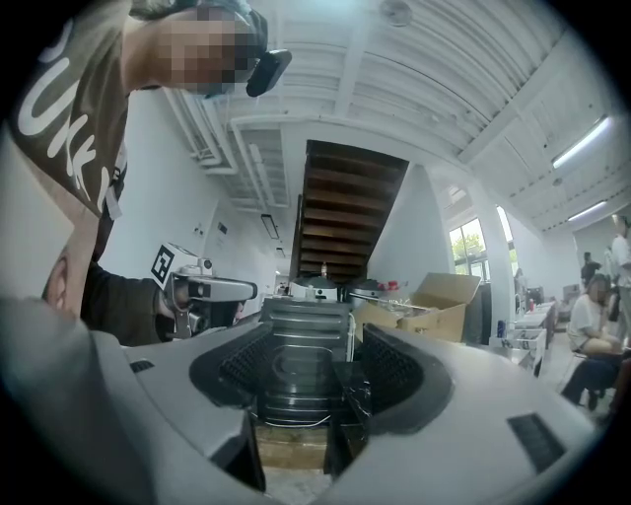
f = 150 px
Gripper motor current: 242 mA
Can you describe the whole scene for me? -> The view looks out from a gripper in a bright, white-walled workspace with an exposed ceiling and a dark staircase at the back. A person in a dark T-shirt with white lettering leans in on the left, near a device bearing a black-and-white square marker. An open cardboard box sits beyond the gripper, and other people are visible on the far right.
How far away does the cardboard box at (433,300) sit from the point where this was shot? Measure in meters. Leave out the unit. -> 1.05
Compared with the spot at (304,365), is pixel (348,187) farther from the camera? (yes/no) -> Yes
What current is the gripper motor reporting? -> The gripper motor is reporting a current of 242 mA.
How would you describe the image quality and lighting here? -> Bright and slightly hazy, with dark fisheye corners.
If I'm looking through this camera, how far away is pixel (249,204)? Measure in meters. Leave out the unit. -> 2.54
Ranking pixel (270,204) and pixel (321,123) by distance from the camera, which comes out farther? -> pixel (270,204)
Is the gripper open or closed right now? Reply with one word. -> Open
